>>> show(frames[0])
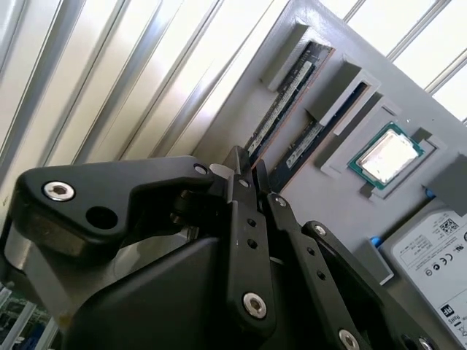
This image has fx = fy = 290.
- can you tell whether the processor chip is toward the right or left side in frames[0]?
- Right
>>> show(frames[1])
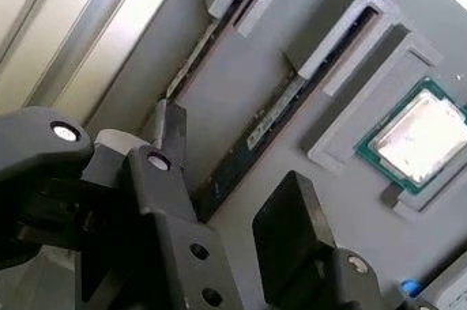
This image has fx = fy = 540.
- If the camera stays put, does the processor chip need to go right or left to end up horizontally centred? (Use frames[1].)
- Left
